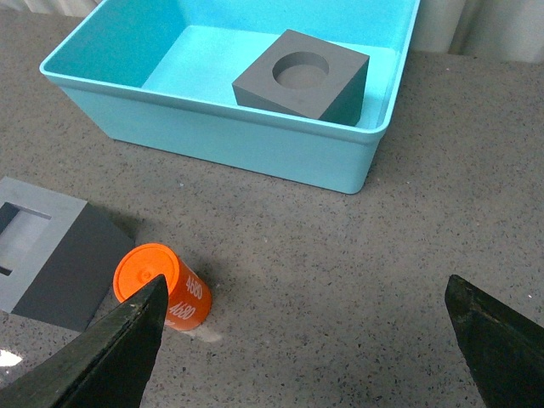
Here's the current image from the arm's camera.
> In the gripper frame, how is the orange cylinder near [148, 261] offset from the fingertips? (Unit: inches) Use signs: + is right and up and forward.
-3.6, -2.9, 4.0
